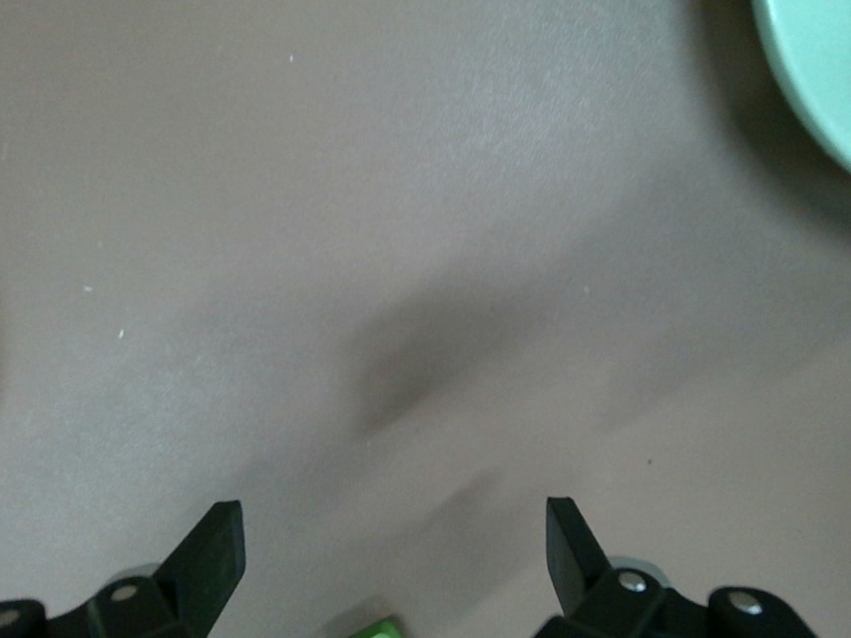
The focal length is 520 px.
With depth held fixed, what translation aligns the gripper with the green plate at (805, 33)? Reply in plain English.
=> Needs 0.131 metres to the right and 0.151 metres up to point at the green plate at (805, 33).
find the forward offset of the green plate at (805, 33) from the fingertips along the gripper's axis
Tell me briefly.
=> Roughly 0.016 metres.
